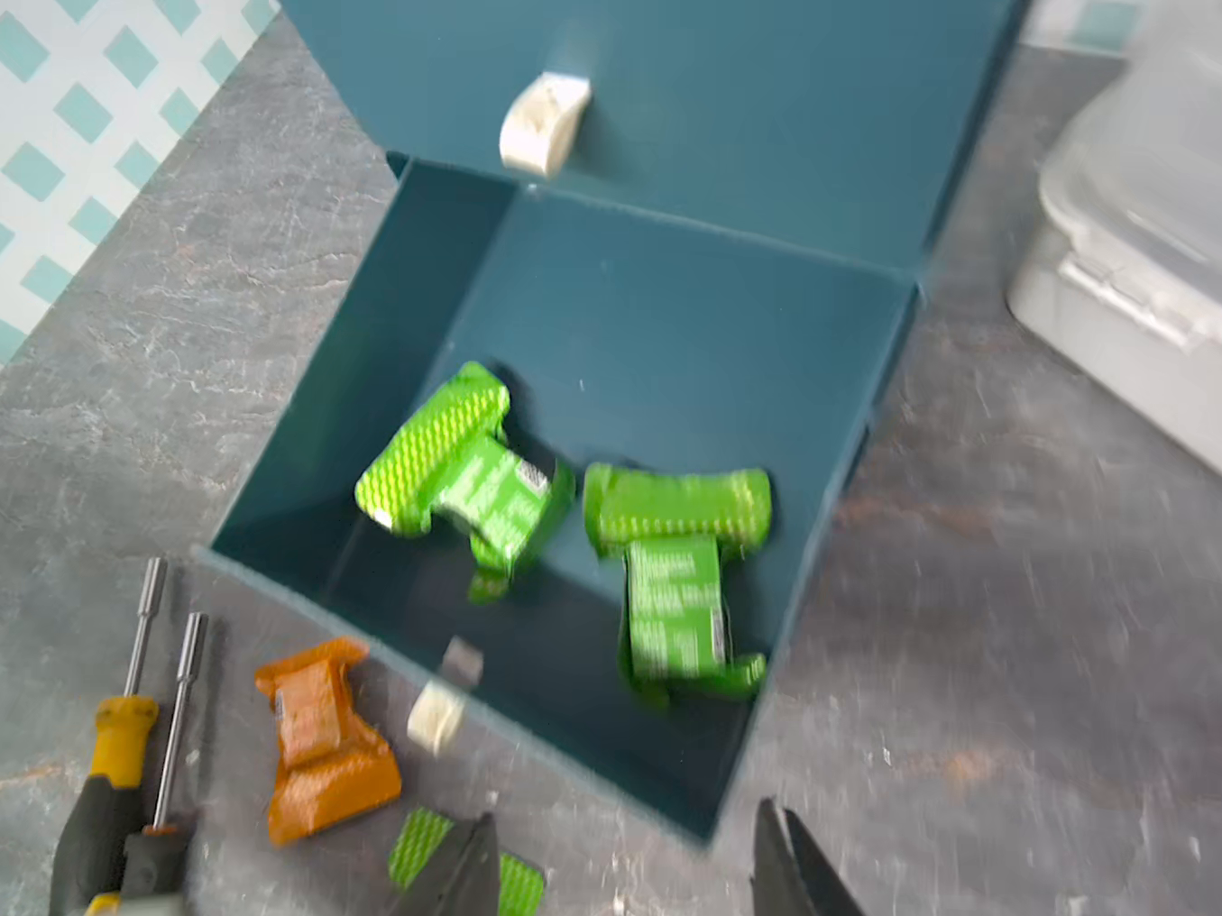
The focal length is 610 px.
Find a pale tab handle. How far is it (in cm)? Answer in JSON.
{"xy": [536, 137], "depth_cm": 14.5}
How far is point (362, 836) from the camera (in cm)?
29.3
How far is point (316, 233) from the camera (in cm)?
43.8
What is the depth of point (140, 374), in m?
0.429
